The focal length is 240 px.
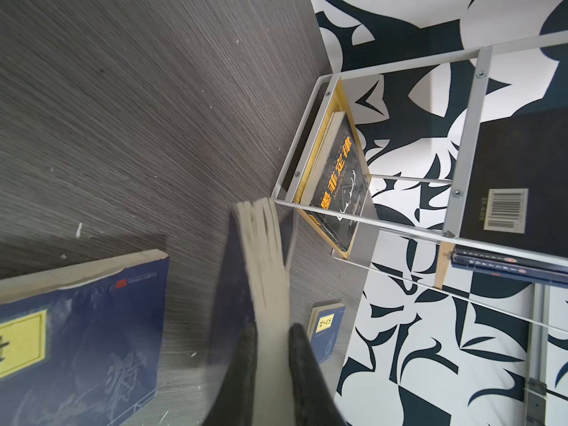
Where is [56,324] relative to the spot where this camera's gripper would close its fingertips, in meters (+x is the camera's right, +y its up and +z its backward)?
(-0.131, -0.015, -0.042)

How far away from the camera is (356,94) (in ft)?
1.612

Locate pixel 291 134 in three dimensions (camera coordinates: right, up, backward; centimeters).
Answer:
(1.1, 10.8, -34.6)

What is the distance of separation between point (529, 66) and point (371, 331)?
784mm

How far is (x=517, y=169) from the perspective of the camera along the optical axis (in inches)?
9.31

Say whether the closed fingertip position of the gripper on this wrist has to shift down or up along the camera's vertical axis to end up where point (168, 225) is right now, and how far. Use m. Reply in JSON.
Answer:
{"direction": "up", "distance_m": 0.037}

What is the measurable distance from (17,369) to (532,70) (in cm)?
61.8

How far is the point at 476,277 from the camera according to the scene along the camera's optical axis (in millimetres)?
816

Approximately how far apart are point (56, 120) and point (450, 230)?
298mm

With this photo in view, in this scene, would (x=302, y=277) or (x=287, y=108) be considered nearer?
(x=287, y=108)

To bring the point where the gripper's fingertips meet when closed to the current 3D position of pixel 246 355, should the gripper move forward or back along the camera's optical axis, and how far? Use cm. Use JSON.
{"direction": "back", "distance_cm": 2.0}

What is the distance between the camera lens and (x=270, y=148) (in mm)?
311

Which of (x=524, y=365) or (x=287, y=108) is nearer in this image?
(x=287, y=108)

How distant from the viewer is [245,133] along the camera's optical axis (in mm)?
269

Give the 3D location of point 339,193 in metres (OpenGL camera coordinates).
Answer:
(0.089, 0.031, -0.394)

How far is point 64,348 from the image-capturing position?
14.5 centimetres

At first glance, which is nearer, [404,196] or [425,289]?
[404,196]

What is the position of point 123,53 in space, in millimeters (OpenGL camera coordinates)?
(-114, 106, -158)

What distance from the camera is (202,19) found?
0.201m

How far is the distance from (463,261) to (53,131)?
0.352 metres

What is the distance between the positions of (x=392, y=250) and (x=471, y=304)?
268 millimetres

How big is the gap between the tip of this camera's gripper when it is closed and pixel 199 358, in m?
0.226

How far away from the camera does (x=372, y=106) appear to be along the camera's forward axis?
1.661 ft

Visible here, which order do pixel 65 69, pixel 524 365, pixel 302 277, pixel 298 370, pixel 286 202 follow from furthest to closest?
pixel 524 365 > pixel 302 277 > pixel 286 202 > pixel 65 69 > pixel 298 370

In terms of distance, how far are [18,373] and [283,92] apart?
0.334 metres

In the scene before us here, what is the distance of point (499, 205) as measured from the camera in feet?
0.761

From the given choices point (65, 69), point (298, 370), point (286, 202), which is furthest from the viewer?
point (286, 202)
